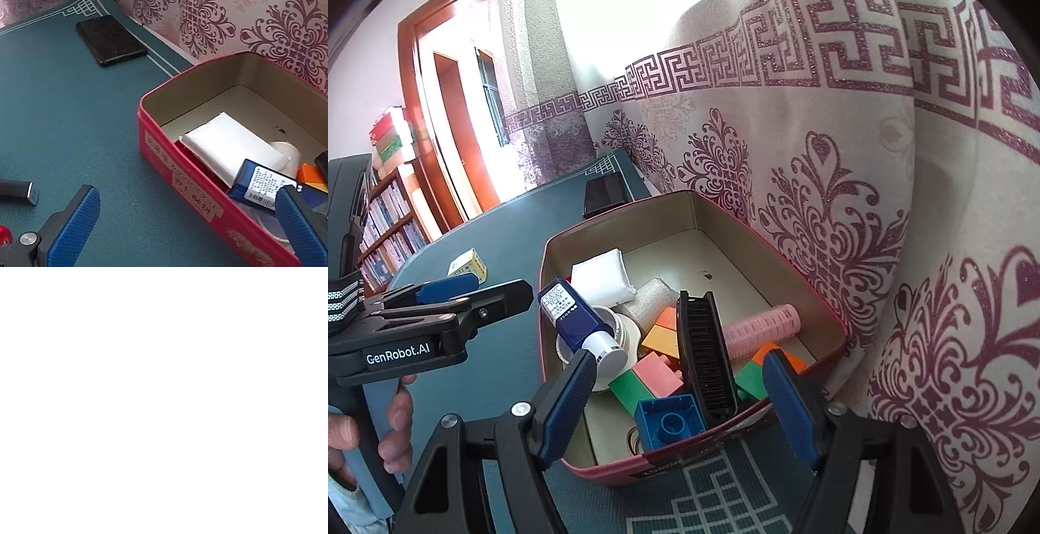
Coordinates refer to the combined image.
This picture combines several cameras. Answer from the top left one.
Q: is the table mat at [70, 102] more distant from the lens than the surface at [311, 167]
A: Yes
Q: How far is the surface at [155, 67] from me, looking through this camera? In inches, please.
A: About 13.4 inches
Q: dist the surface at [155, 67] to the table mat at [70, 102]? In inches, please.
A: About 5.1 inches
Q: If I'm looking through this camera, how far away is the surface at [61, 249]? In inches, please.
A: About 2.9 inches
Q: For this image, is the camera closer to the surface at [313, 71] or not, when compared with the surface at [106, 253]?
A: No
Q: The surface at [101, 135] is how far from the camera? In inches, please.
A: About 10.1 inches
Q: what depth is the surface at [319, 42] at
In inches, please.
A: About 8.7 inches
